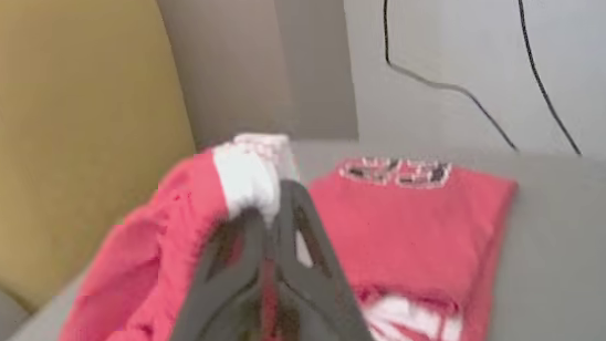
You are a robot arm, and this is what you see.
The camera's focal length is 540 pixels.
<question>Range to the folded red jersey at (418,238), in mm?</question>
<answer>426 mm.</answer>
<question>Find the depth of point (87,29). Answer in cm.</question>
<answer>I'd say 56.7 cm.</answer>
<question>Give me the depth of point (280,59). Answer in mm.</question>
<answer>Estimated at 734 mm.</answer>
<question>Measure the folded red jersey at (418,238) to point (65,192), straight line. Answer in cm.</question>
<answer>It comes to 38.6 cm.</answer>
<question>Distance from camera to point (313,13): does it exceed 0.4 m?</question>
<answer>yes</answer>
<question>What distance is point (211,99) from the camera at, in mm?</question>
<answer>It's about 809 mm away.</answer>
